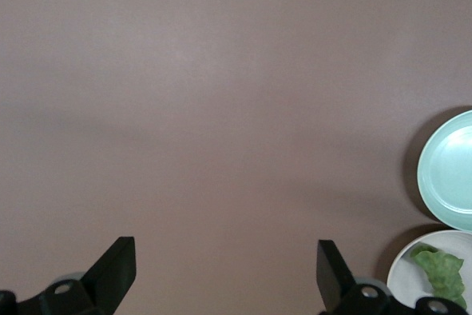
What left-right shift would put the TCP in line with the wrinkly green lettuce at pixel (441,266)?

30.3 centimeters to the right to line up with the wrinkly green lettuce at pixel (441,266).

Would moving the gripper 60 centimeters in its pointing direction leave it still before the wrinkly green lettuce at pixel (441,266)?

No.

